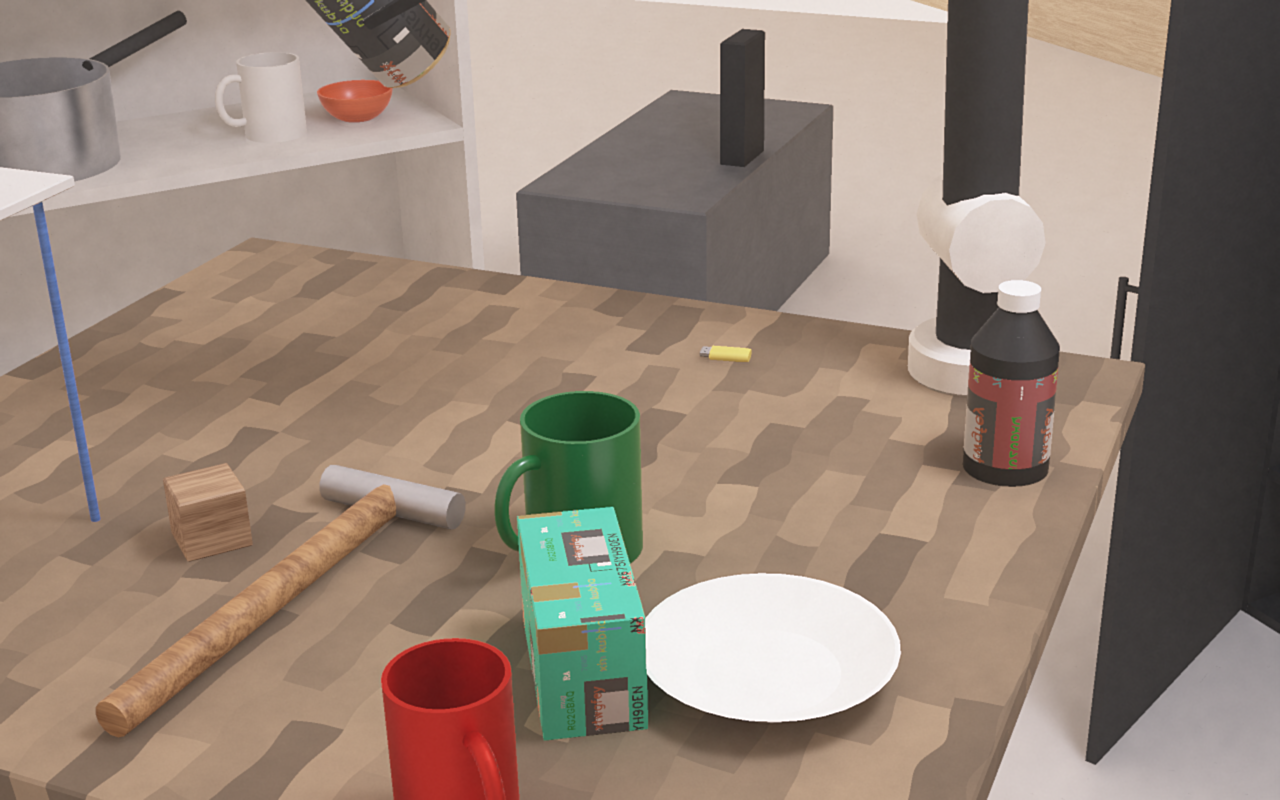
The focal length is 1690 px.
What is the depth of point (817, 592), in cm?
109.8
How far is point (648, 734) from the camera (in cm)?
100.0
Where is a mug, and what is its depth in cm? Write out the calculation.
Position in the image: (578, 464)
Edge pixels: (509, 466), (641, 480)
Span in the image = sqrt((641 - 509)^2 + (480 - 466)^2) = 133 px
Real span: about 9.4 cm
Depth = focal length * real span / span in the image = 1690 * 9.4 / 133 = 119.4 cm
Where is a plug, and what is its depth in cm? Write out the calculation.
Position in the image: (726, 353)
Edge pixels: (700, 351), (750, 355)
Span in the image = sqrt((750 - 700)^2 + (355 - 351)^2) = 50 px
Real span: about 4.4 cm
Depth = focal length * real span / span in the image = 1690 * 4.4 / 50 = 148.7 cm
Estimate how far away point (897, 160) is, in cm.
423.5
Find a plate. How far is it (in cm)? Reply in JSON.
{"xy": [770, 647], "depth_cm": 107.2}
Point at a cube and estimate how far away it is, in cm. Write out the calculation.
Position in the image: (208, 512)
Edge pixels: (198, 470), (218, 553)
Span in the image = sqrt((218 - 198)^2 + (553 - 470)^2) = 85 px
Real span: about 6.1 cm
Depth = focal length * real span / span in the image = 1690 * 6.1 / 85 = 121.3 cm
